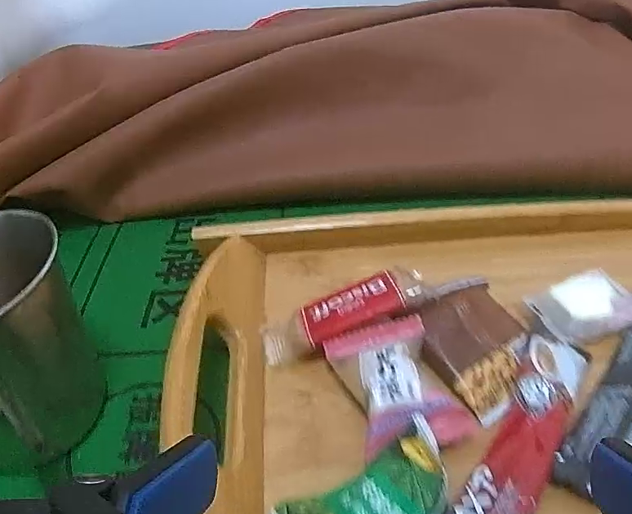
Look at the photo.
Q: Is the wooden tray at (247, 434) in excess of 400 mm from the lens?
A) Yes
B) No
A: B
Q: Which is nearer to the camera, would you say: point (132, 338) or point (338, 191)?
A) point (132, 338)
B) point (338, 191)
A: A
Q: What's the z-distance of the bunched brown cloth at (371, 106) from the camera?
A) 861 mm
B) 3391 mm
C) 433 mm
D) 1708 mm
A: C
Q: For my depth test, please say which of point (216, 302) and point (281, 18) is the farther object.
A) point (216, 302)
B) point (281, 18)
A: B
Q: How far off is point (260, 391) from whoever took this picture?
A) 65 mm
B) 133 mm
C) 557 mm
D) 273 mm
A: D
Q: Guess how far point (588, 467) is from the lens.
A) 207 mm
B) 32 mm
C) 59 mm
D) 111 mm
A: A
Q: Q: distance between the bunched brown cloth at (371, 106) and the wooden tray at (247, 434)?
A) 192 mm
B) 270 mm
C) 380 mm
A: B
Q: Based on this photo, what's the distance between point (588, 467) and point (149, 330)?
A) 236 mm
B) 476 mm
C) 959 mm
D) 117 mm
A: A
